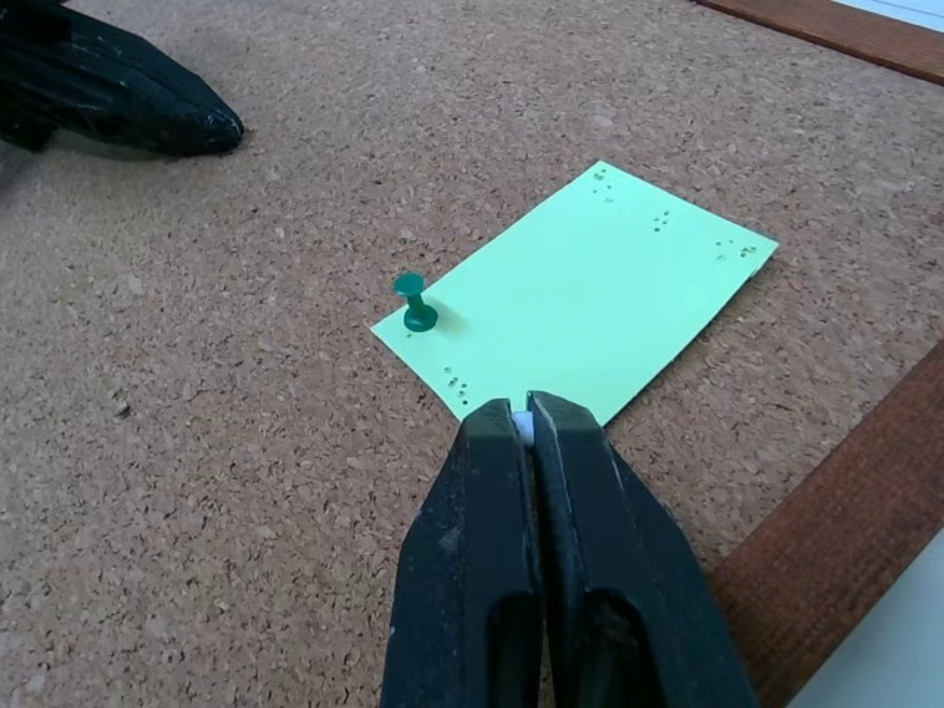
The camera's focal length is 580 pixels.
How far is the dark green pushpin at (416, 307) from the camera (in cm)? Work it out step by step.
Physical size ≈ 1.4 cm
Edges: (405, 273), (424, 330)
Size in the image = √((424 - 405)² + (330 - 273)²) = 60 px
Distance = focal length · physical size / size in the image = 580 · 1.4 / 60 = 13.5 cm
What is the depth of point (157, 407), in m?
0.130
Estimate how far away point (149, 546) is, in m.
0.112
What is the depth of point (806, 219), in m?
0.131
